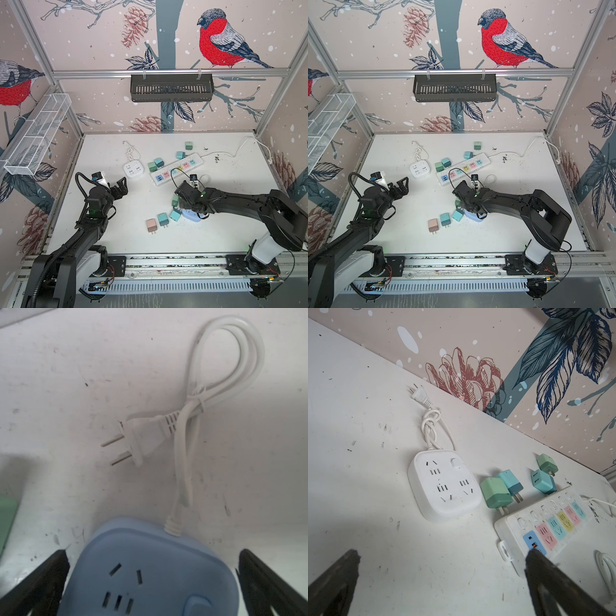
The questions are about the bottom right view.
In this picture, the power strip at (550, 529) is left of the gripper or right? right
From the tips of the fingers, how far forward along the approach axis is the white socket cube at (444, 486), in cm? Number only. 13.5
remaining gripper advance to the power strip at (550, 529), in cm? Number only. 15.0
